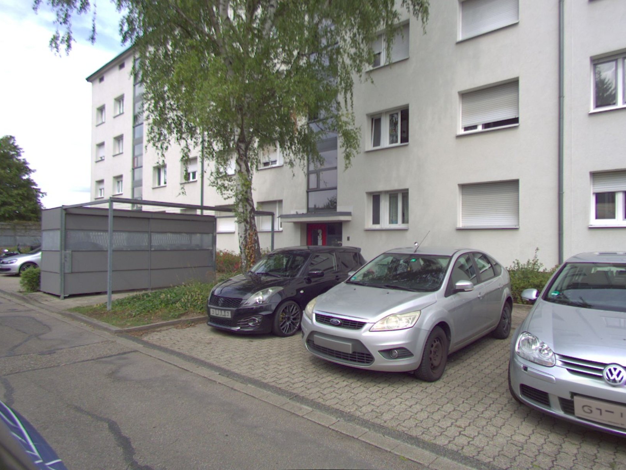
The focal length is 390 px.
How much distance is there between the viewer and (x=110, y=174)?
1151 inches

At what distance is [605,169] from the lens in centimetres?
913

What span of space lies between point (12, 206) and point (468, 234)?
2707 cm

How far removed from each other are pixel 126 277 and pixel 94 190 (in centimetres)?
2359

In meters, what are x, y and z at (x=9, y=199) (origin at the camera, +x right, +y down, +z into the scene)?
(-18.80, -2.13, 25.13)

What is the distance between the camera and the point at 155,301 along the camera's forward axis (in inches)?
326

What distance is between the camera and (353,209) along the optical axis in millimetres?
14211

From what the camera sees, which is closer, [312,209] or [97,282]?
[97,282]

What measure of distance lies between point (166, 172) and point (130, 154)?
17.5 ft

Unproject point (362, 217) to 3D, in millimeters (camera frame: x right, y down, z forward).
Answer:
(1774, -590, 13944)

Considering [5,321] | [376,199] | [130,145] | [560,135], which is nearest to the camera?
[5,321]

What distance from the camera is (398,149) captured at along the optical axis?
12953 mm

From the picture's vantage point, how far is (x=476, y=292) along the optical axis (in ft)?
16.5

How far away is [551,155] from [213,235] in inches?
408

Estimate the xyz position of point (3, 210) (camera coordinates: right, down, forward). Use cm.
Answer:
(-1849, -142, 2428)

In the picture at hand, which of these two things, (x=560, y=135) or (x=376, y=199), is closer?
(x=560, y=135)

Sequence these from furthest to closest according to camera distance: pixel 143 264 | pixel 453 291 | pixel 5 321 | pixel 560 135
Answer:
pixel 143 264 > pixel 560 135 > pixel 5 321 > pixel 453 291

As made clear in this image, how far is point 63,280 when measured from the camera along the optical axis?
33.5 feet

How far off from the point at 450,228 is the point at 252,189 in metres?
6.34

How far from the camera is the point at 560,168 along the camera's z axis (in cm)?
974

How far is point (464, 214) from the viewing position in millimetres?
11686

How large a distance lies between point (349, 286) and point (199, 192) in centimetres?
1746

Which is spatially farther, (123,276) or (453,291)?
(123,276)
